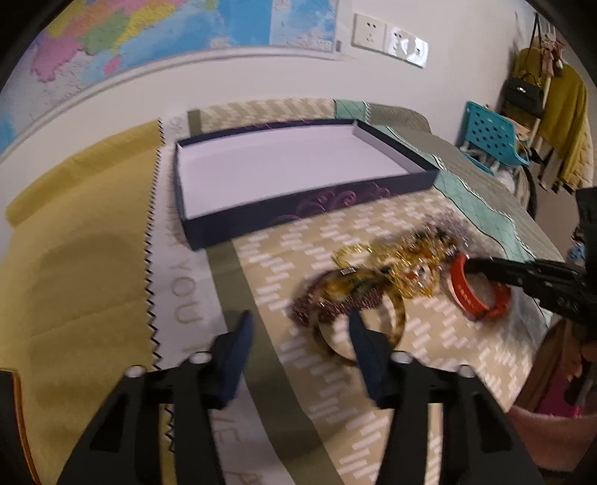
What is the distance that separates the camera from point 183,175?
0.236 metres

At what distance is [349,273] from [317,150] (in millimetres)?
215

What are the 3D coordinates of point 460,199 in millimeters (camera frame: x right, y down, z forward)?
(229, -84, 259)

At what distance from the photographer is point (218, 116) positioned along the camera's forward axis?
12.84 inches

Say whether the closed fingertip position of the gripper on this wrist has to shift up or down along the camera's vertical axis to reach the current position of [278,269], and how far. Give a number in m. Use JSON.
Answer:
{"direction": "up", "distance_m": 0.026}

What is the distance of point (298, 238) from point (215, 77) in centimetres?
34.7

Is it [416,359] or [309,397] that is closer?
[416,359]

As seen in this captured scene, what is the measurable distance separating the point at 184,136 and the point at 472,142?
0.952 m

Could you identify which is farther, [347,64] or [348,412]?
[347,64]

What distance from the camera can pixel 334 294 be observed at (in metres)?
0.145

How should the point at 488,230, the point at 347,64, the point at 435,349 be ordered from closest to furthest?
1. the point at 435,349
2. the point at 488,230
3. the point at 347,64

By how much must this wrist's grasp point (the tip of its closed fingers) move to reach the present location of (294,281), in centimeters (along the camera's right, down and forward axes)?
(-0.3, -1.8, 2.7)

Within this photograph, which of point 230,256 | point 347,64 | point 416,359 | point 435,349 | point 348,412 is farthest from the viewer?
point 347,64

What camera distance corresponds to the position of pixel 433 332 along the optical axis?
0.447 ft

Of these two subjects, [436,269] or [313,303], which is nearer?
[313,303]

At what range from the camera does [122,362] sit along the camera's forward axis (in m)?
0.103

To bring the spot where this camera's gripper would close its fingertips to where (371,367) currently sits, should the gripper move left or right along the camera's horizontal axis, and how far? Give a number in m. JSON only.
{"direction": "right", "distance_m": 0.028}

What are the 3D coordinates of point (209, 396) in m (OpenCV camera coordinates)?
(-0.030, 0.046, 0.062)

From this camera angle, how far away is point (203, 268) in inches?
6.21

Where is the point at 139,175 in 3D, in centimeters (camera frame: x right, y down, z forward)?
(-21.6, -11.2, 24.1)

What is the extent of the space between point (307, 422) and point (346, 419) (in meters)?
0.021

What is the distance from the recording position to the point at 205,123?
322 mm

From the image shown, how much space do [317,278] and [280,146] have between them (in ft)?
0.715

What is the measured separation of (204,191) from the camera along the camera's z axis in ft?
0.707

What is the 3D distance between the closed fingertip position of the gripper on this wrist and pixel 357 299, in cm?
4.2

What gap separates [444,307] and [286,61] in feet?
1.507

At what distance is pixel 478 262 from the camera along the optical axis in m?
0.157
